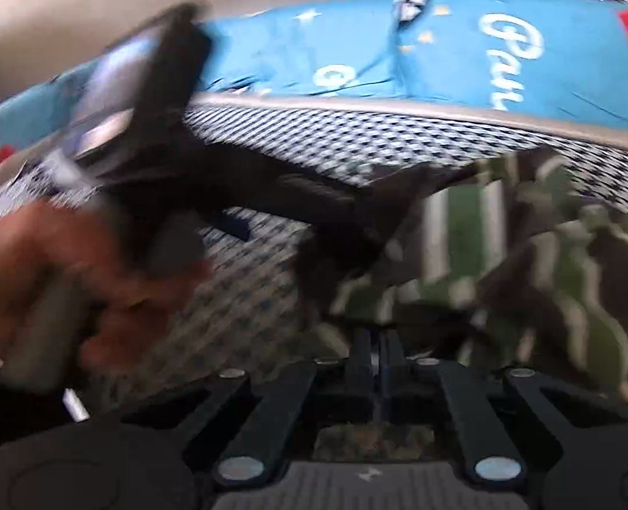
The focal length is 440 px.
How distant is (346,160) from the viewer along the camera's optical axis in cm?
50.6

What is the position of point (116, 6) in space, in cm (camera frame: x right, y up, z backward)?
(-71.4, 84.0, -122.9)

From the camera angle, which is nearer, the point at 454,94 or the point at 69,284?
the point at 69,284

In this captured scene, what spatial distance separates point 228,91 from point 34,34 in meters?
0.92

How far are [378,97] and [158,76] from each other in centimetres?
51.6

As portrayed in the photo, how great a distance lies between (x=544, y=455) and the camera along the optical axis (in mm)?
60

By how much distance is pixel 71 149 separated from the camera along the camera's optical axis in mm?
201

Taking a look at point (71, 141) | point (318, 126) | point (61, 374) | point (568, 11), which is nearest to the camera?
point (61, 374)

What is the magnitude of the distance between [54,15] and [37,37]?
9.2 cm

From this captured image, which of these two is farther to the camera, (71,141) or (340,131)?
(340,131)

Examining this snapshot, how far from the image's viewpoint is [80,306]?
17.7 cm

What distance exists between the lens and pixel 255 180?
0.20 meters

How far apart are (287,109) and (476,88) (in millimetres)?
320

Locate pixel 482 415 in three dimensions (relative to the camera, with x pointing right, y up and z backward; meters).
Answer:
(0.029, -0.029, -0.069)

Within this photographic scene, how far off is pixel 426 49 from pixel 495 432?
603mm

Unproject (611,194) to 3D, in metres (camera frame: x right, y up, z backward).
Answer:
(0.275, 0.055, -0.336)

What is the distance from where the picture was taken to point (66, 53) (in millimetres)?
1207

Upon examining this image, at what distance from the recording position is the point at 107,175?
7.34 inches

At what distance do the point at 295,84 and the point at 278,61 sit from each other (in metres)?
0.06

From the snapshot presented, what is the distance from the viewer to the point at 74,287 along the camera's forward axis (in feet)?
0.57

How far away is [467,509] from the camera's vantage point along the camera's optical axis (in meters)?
0.05

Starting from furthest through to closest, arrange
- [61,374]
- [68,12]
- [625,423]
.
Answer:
[68,12] > [61,374] > [625,423]

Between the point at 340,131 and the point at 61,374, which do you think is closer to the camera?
the point at 61,374
